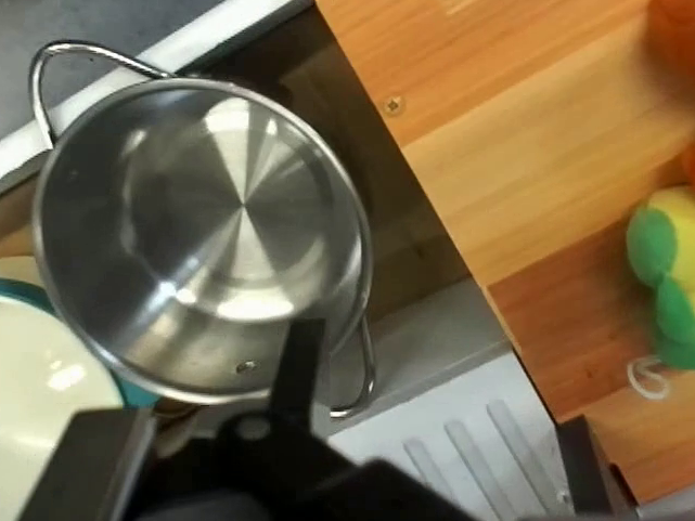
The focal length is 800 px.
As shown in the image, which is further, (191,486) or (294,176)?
(294,176)

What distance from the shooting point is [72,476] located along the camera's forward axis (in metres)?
0.101

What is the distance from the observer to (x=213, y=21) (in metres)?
0.291

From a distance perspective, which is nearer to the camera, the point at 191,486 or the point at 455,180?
the point at 191,486

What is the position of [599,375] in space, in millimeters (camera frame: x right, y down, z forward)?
(94, 43, 289)

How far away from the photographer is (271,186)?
1.121ft

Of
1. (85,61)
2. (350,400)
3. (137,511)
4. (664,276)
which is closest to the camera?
(137,511)

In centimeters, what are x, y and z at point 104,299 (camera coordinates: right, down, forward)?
(-9.9, 1.6, 33.6)

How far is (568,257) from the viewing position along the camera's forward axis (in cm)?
27.8

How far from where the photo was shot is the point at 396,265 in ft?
1.261

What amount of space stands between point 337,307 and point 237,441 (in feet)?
0.688

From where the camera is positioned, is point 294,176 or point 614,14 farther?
point 294,176

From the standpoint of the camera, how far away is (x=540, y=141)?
0.269m

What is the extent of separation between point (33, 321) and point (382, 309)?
0.175 meters

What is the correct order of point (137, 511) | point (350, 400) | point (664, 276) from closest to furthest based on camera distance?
1. point (137, 511)
2. point (664, 276)
3. point (350, 400)

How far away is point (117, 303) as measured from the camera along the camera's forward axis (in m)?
0.340

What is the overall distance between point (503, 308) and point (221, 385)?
120 millimetres

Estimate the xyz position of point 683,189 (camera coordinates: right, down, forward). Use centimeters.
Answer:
(11.2, -2.4, 25.7)

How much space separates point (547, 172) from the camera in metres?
0.271

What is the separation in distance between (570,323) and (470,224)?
0.052m

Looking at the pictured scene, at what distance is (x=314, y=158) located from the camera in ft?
1.043
